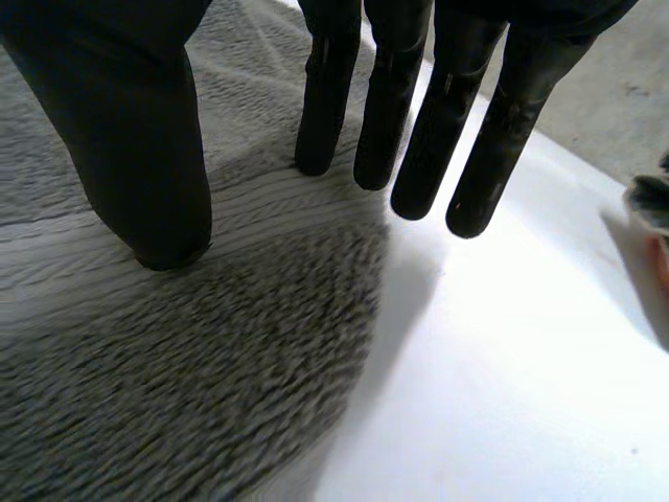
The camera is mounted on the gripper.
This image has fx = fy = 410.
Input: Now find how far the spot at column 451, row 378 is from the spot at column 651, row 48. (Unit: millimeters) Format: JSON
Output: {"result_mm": 627}
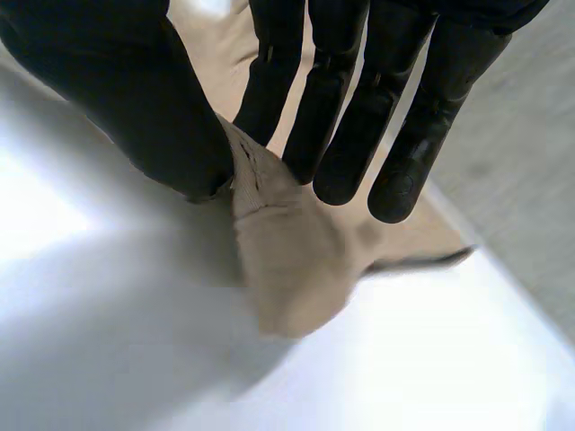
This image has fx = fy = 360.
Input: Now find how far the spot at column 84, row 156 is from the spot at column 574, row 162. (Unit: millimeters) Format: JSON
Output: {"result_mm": 571}
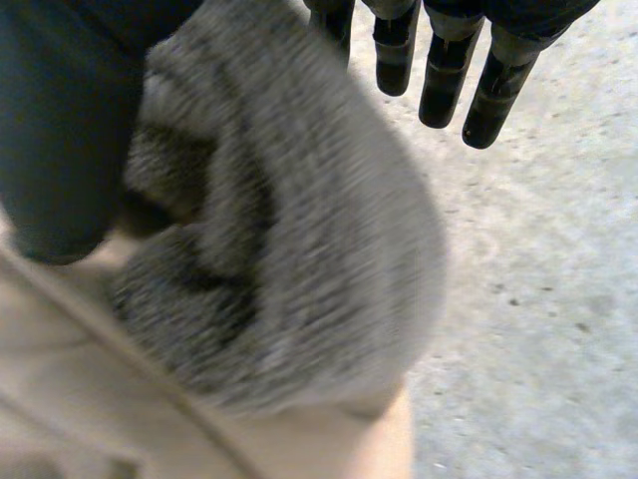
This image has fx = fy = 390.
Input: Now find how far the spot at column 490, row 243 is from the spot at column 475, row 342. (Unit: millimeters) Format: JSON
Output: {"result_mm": 122}
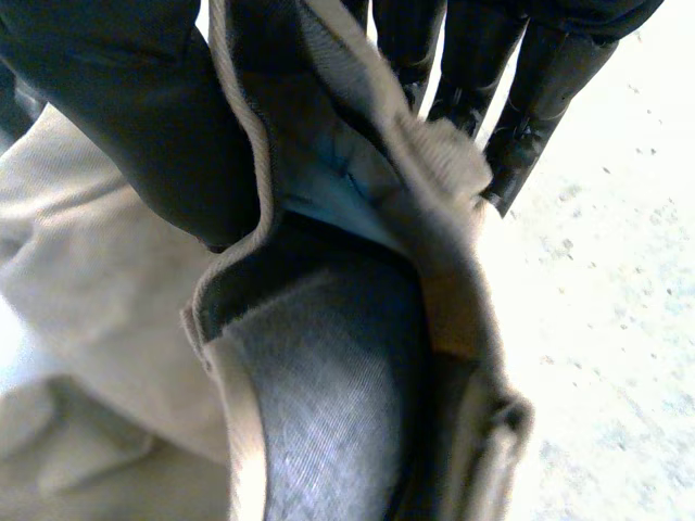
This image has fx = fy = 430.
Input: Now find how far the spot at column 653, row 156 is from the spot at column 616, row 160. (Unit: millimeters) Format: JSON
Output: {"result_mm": 46}
